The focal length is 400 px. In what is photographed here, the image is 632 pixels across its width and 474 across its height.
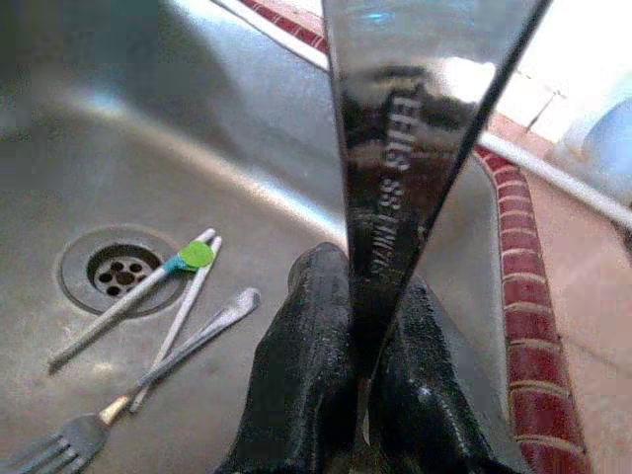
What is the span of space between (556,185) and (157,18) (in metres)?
0.330

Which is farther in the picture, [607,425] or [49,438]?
[49,438]

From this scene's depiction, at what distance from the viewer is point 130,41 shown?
0.334 metres

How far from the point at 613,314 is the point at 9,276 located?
34.5cm

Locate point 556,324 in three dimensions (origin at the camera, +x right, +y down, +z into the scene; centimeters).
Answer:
(9.8, 3.8, 15.8)

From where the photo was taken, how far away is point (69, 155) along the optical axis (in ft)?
1.098

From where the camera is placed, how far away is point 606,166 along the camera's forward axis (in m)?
0.258

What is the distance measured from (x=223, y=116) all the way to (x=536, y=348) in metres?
0.294

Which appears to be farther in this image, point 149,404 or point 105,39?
point 105,39

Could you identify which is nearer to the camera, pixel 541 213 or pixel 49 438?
pixel 49 438

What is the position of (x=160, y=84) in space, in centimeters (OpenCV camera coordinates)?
(-13.6, -13.0, 34.7)

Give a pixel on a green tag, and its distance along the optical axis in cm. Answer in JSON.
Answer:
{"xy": [189, 259], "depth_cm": 30.0}

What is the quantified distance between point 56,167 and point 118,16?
0.442 feet

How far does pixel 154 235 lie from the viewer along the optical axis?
0.311 meters

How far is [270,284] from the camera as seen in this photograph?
0.316 meters

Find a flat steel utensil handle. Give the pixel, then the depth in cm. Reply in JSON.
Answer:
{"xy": [404, 127], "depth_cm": 5.3}

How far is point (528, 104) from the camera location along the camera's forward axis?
0.350 m

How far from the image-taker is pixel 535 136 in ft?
1.154

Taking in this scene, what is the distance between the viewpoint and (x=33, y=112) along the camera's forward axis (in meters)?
0.340

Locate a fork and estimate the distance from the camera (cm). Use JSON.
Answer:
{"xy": [79, 434], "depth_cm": 21.0}
